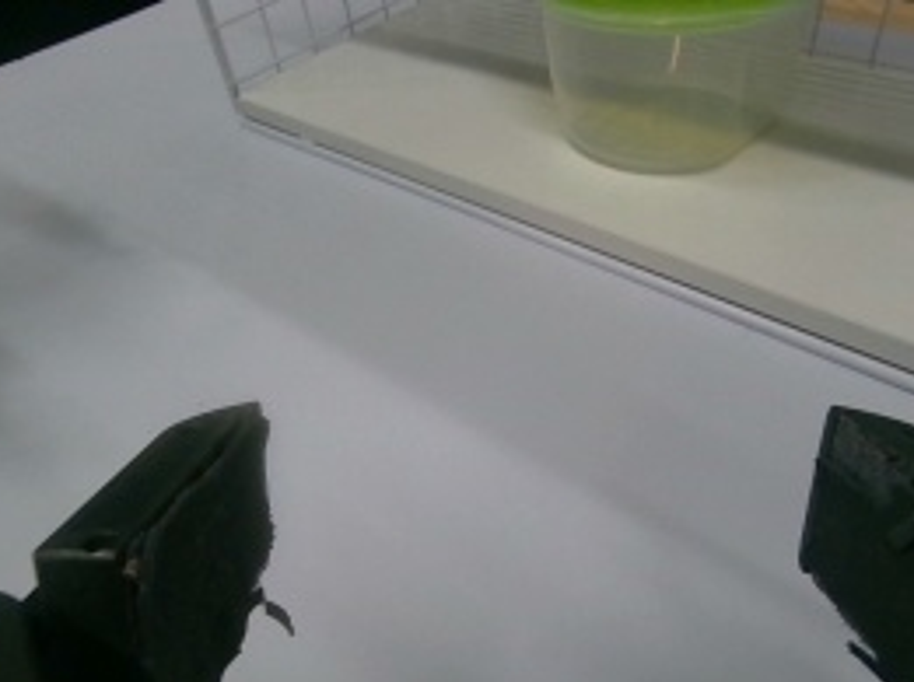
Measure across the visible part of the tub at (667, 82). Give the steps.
Actual size ≈ 8.0 cm
Edges: (555, 87), (782, 87)
Apparent size = 782 − 555 = 227 px
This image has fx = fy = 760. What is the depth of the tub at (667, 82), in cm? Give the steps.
Distance from the camera = focal length × actual size / apparent size = 760 × 8.0 / 227 = 26.8 cm
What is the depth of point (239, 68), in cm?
42.2
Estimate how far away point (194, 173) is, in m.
0.347
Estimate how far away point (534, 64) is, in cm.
35.1
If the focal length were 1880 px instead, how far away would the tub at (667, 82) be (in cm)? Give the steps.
Distance from the camera = focal length × actual size / apparent size = 1880 × 8.0 / 227 = 66.3 cm
